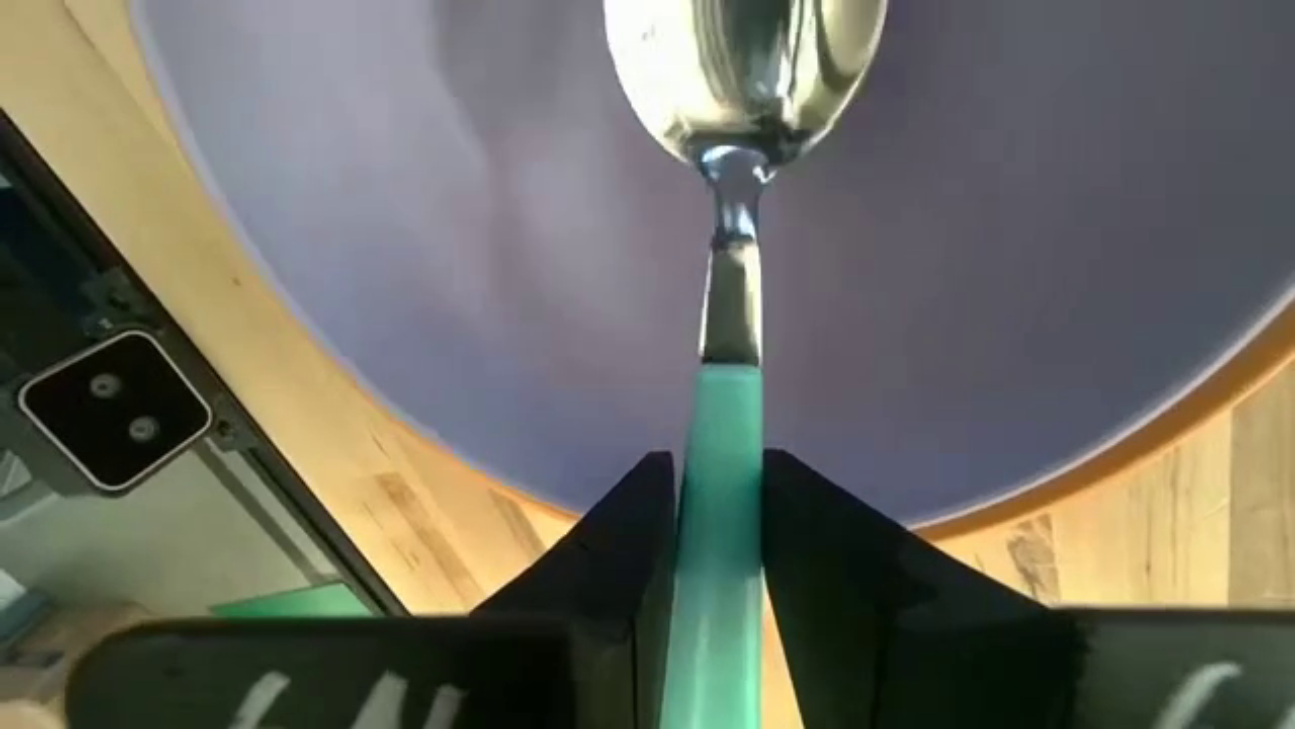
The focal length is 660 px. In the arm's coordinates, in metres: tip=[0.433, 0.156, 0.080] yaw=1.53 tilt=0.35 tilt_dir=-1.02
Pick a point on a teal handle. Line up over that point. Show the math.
Teal handle: pixel (713, 661)
Spot straight below the gripper: (722, 478)
Gap right in the image ~ 0.005 m
Gap up in the image ~ -0.006 m
Image right, in the arm's axes = (cos(yaw), sin(yaw)) = (cos(1.53), sin(1.53)) = (0.041, 0.999)
Image up, in the arm's axes = (-sin(yaw), cos(yaw)) = (-0.999, 0.041)
Move = gap right * image right + gap up * image up = 0.005 * (0.041, 0.999) + (-0.006) * (-0.999, 0.041) = (0.006, 0.005) m
Target = tip + move = (0.433, 0.156) + (0.006, 0.005) = (0.439, 0.161) m
Distance to move = sqrt(0.006**2 + 0.005**2) = 0.008 m
Already lined up (within 0.02 m)? 0.008 < 0.02, so yes
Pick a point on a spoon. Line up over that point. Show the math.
Spoon: pixel (725, 94)
Spot straight below the gripper: (722, 478)
Gap right in the image ~ -0.010 m
Gap up in the image ~ 0.054 m
Image right, in the arm's axes = (cos(yaw), sin(yaw)) = (cos(1.53), sin(1.53)) = (0.041, 0.999)
Image up, in the arm's axes = (-sin(yaw), cos(yaw)) = (-0.999, 0.041)
Move = gap right * image right + gap up * image up = -0.010 * (0.041, 0.999) + 0.054 * (-0.999, 0.041) = (-0.054, -0.008) m
Target = tip + move = (0.433, 0.156) + (-0.054, -0.008) = (0.379, 0.148) m
Distance to move = sqrt((-0.054)**2 + (-0.008)**2) = 0.055 m
Already lined up (within 0.02 m)? 0.055 >= 0.02, so no
